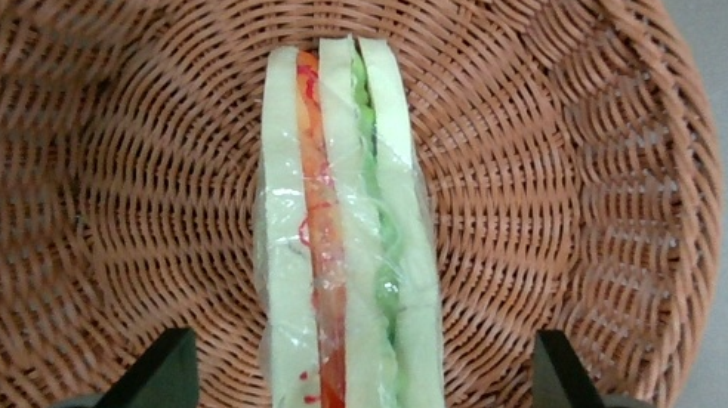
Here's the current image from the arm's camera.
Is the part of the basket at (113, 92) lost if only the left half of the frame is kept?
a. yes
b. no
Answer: b
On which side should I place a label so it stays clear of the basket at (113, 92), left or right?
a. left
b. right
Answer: b
